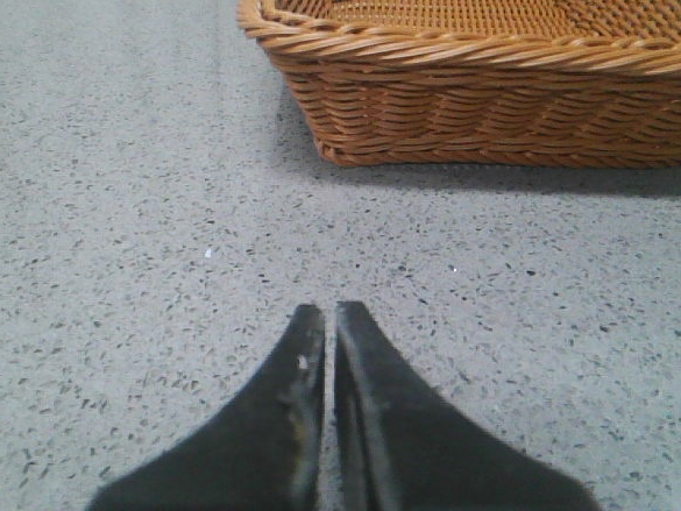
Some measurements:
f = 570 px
For a straight-on approach to the brown wicker basket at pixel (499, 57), shift the end effector 59 millimeters to the right and 51 millimeters up.
Ignoring sideways offset, the brown wicker basket is ahead of the fingertips along the approach axis by 101 millimeters.
